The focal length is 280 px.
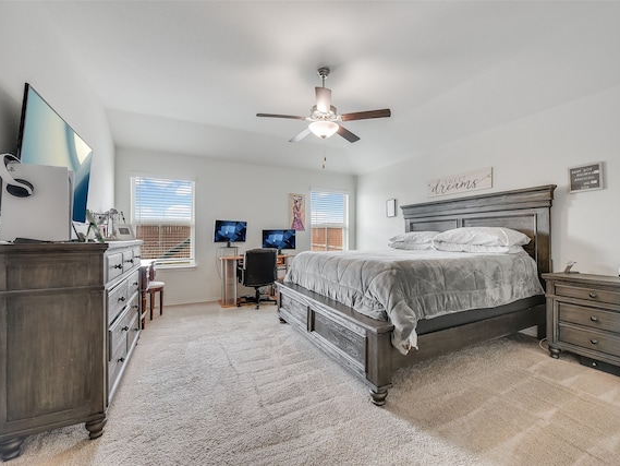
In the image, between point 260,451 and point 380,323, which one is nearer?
point 260,451

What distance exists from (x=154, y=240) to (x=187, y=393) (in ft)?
11.2

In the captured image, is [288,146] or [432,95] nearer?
[432,95]

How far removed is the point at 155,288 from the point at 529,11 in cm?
482

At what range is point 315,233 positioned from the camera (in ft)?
20.3

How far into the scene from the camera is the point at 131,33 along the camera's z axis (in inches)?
98.5

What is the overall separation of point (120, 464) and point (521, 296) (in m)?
3.41

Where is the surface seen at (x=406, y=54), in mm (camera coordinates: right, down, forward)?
(930, -1696, 2642)

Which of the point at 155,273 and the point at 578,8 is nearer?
the point at 578,8

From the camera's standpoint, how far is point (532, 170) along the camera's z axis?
3.20m

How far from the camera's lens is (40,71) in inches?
85.9

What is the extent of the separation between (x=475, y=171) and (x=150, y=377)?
4378 millimetres

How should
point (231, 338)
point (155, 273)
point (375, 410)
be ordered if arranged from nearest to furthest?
point (375, 410)
point (231, 338)
point (155, 273)

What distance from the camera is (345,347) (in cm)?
227

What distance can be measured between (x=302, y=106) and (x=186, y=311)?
11.3 feet

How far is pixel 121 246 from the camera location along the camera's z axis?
209cm

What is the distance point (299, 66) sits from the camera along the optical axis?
2.88 m

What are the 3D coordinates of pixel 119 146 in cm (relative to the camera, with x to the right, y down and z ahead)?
(-298, -135, 465)

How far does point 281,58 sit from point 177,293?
156 inches

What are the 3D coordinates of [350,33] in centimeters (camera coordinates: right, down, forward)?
(35, -168, 238)

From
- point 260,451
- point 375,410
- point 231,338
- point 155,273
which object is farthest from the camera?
point 155,273

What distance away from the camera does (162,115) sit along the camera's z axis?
13.7 ft

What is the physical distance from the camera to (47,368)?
158 centimetres
